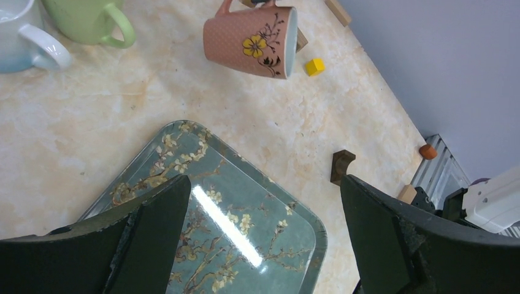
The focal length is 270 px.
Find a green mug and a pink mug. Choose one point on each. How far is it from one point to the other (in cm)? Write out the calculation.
Green mug: at (85, 18), depth ≈ 28.2 cm
Pink mug: at (249, 35), depth ≈ 28.5 cm
Offset across the image ≈ 17.8 cm
Depth offset = 28.5 - 28.2 = 0.3 cm
Straight-line distance = √(offset across the image² + depth offset²) = √(17.8² + 0.3²) = 17.8 cm
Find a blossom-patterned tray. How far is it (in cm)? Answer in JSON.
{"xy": [251, 248], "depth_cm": 36.8}
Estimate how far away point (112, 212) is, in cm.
9.2
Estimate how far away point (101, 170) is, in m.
0.308
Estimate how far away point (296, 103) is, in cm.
49.7
